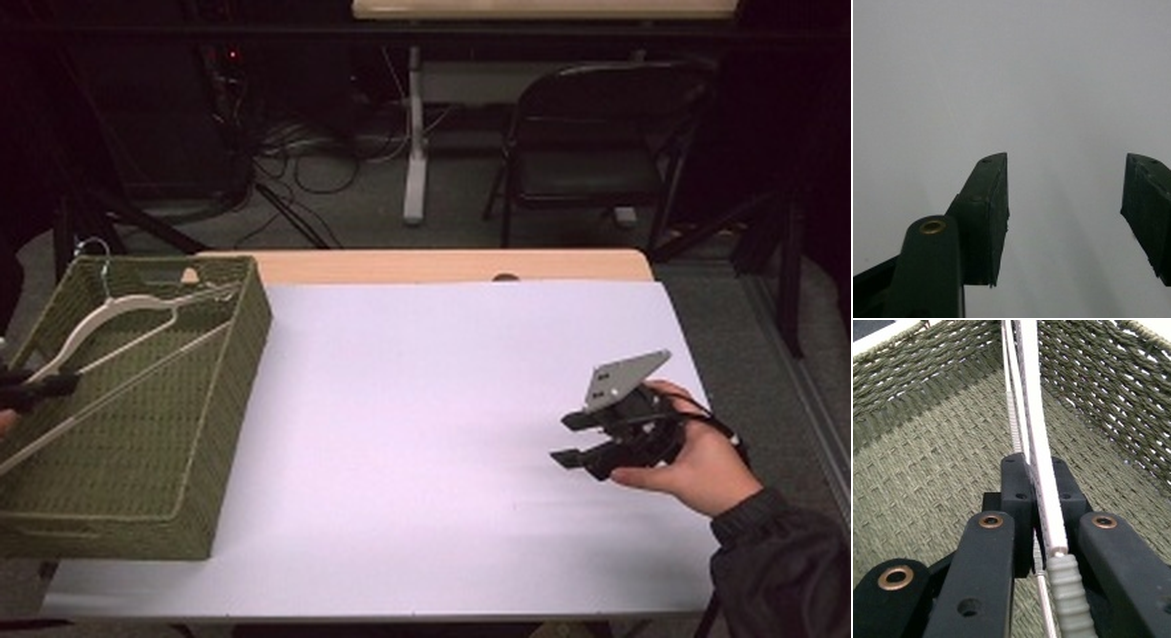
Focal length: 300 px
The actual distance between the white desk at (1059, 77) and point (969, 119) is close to 8 cm.
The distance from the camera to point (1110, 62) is 24 cm.
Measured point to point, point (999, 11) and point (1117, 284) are 24 cm apart.
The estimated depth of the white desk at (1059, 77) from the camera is 24 cm.
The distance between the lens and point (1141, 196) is 9 cm.
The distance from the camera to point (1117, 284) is 18 cm.
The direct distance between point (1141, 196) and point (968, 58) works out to 21 cm.
